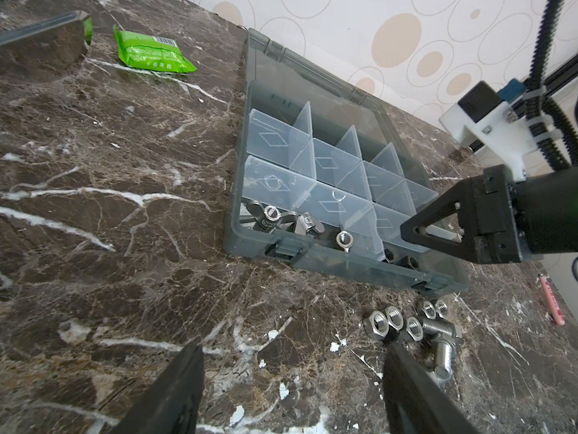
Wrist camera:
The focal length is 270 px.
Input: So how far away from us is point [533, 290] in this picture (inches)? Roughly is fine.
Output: 20 inches
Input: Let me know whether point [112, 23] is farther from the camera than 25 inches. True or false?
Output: False
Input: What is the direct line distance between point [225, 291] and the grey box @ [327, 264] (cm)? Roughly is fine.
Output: 10 centimeters
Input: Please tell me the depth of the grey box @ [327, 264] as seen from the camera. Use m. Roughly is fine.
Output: 0.27 meters
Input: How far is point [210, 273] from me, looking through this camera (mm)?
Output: 237 millimeters
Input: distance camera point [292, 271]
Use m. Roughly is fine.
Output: 0.28 meters
